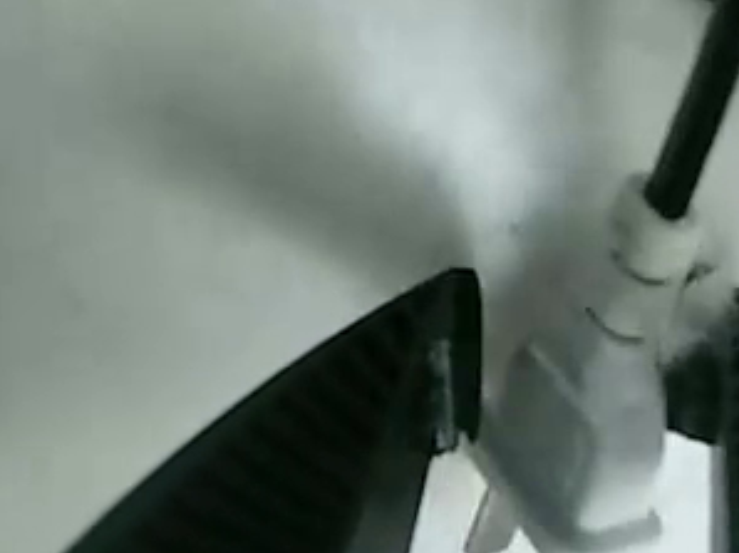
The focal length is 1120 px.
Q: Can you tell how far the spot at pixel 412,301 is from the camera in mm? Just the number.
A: 115
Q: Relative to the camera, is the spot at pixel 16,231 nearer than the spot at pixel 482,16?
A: Nope.
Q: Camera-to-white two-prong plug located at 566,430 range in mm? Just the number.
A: 111
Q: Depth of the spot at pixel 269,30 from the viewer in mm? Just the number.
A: 103
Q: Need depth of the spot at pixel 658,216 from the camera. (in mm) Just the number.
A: 97
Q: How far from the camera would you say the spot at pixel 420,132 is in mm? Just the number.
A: 107
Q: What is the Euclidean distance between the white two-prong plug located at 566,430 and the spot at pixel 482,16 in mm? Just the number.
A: 42
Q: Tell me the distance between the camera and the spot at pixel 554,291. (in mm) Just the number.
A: 116
